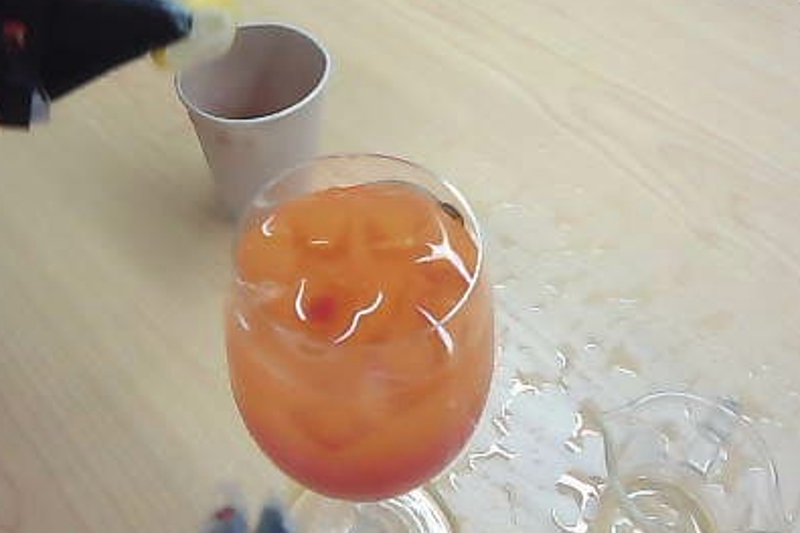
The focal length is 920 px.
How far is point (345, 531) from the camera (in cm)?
38.1
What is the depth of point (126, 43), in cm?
36.9
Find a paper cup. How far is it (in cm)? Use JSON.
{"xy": [235, 126], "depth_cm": 42.6}
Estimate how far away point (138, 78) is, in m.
0.59
